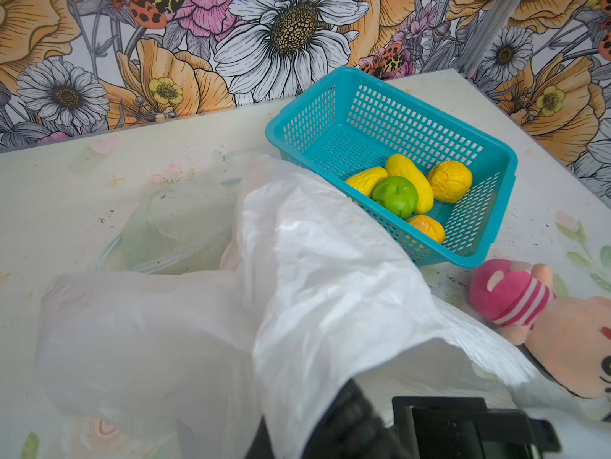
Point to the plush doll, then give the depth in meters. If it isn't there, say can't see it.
(557, 334), 0.343 m
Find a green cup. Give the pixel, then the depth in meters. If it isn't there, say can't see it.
can't see it
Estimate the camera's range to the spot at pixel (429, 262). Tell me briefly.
It's 0.403 m away.
